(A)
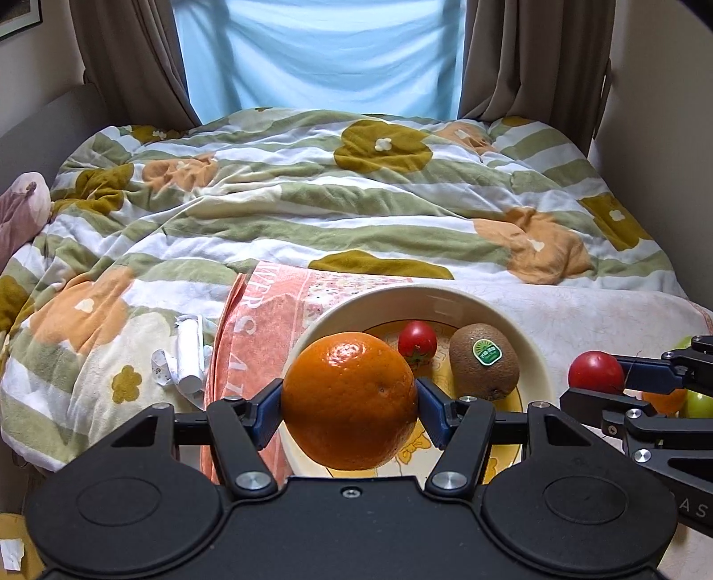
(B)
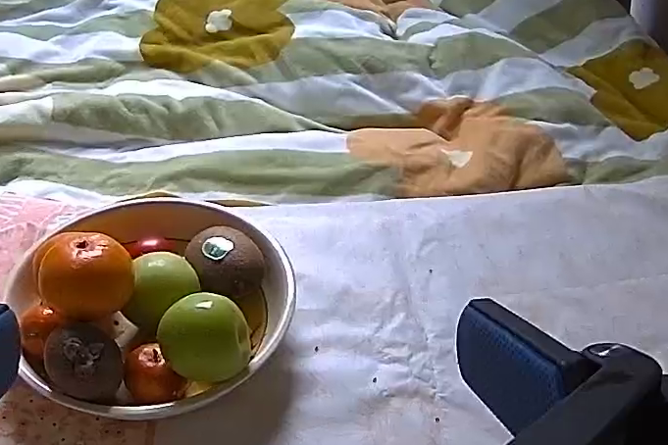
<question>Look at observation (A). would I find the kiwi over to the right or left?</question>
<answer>Right.</answer>
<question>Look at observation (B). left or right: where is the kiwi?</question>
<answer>Left.</answer>
